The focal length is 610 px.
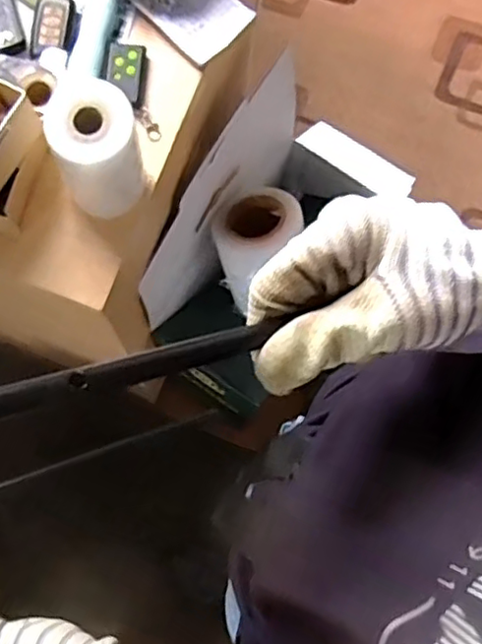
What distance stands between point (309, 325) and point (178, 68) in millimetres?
485

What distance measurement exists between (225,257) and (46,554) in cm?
65.7

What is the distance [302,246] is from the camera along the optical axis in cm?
24.0

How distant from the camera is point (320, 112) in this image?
150.9cm

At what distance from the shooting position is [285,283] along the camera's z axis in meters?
0.240

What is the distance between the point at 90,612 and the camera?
1083mm

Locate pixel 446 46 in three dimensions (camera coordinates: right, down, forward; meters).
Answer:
(0.448, -0.593, 1.538)

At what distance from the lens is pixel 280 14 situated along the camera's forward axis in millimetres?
1532

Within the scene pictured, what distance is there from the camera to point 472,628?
0.178m

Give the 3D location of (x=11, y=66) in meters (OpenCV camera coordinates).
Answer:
(-0.218, -0.232, 0.604)

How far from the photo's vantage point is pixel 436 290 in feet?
0.773

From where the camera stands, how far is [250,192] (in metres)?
0.896

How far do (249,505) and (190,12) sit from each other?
1.663ft

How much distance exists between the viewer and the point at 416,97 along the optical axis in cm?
151.0

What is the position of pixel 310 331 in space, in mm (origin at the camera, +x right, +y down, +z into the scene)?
(25, 6, 235)

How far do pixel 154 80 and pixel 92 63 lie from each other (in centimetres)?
6.2
